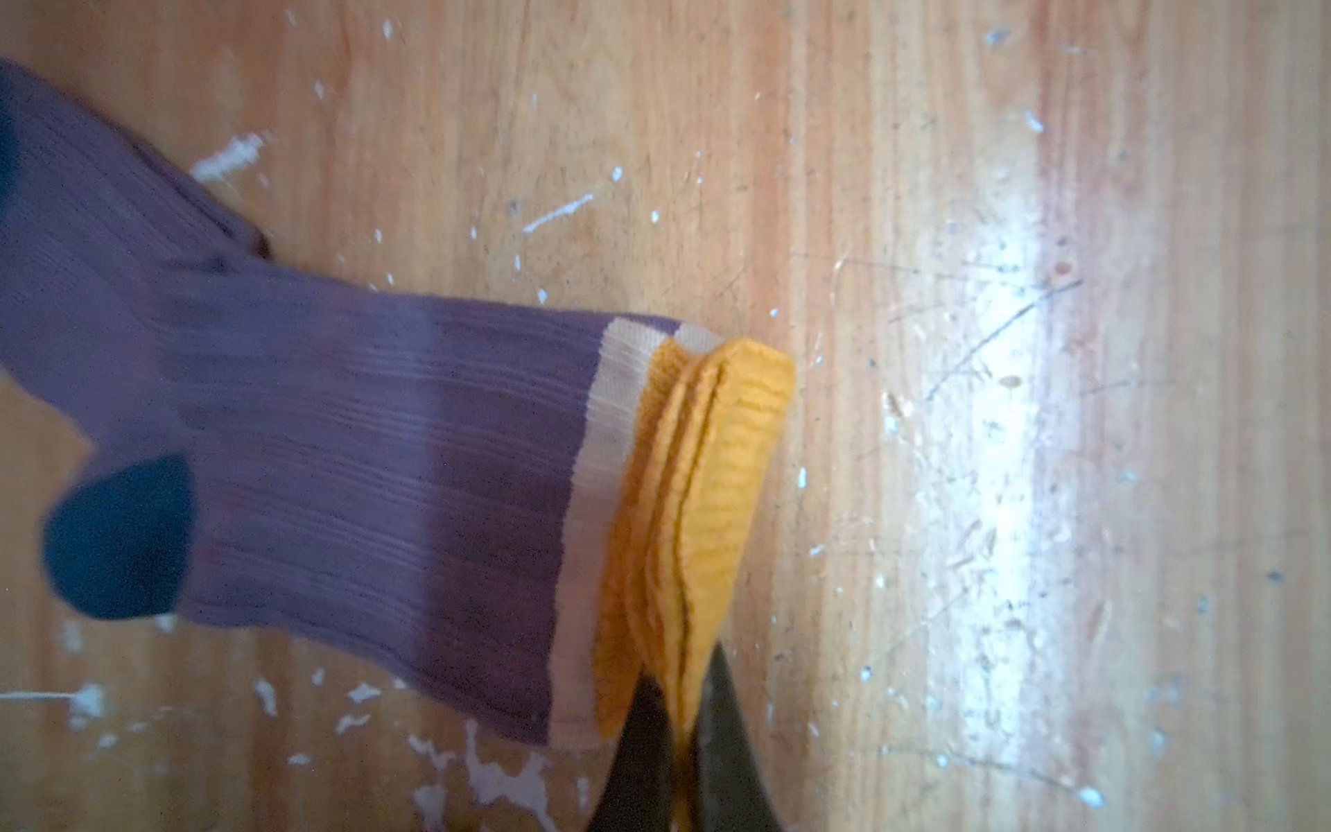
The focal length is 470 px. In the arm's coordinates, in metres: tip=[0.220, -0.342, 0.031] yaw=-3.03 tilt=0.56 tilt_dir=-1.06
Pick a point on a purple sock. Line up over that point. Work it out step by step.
Purple sock: at (375, 469)
Where the gripper would land: (690, 631)
Offset right in the image ≈ -0.082 m
Offset up in the image ≈ 0.036 m
Image right, in the arm's axes = (cos(yaw), sin(yaw)) = (cos(-3.03), sin(-3.03)) = (-0.994, -0.111)
Image up, in the arm's axes = (-sin(yaw), cos(yaw)) = (0.111, -0.994)
Move = offset right × image right + offset up × image up = -0.082 × (-0.994, -0.111) + 0.036 × (0.111, -0.994) = (0.086, -0.027) m
Goal = tip + move = (0.220, -0.342) + (0.086, -0.027) = (0.306, -0.369) m
Length of the move = √(0.086² + (-0.027)²) = 0.090 m
Lined up before the move (within 0.02 m)? 0.090 ≥ 0.02, so no
